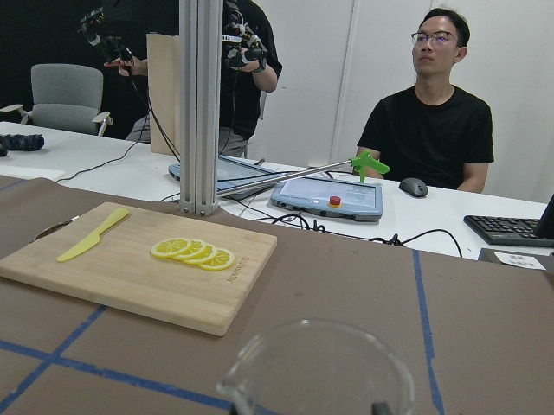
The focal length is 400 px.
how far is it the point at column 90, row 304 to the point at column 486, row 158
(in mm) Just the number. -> 1489
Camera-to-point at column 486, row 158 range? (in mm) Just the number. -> 1530
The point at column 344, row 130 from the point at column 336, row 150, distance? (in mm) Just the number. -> 140
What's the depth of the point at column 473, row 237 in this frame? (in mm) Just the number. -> 1009
